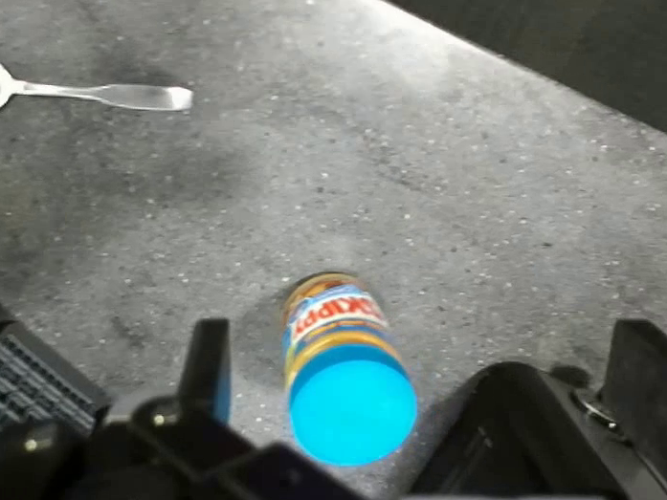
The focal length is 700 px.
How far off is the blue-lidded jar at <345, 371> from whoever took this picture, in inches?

15.3

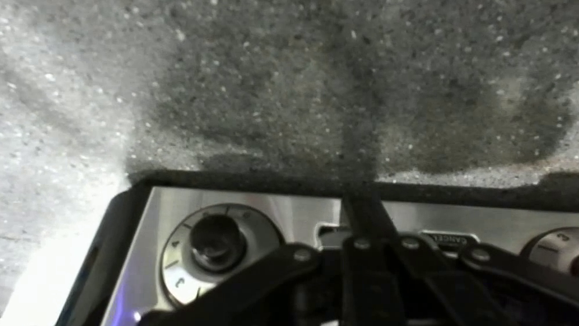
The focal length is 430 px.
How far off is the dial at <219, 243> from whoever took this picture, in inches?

6.1

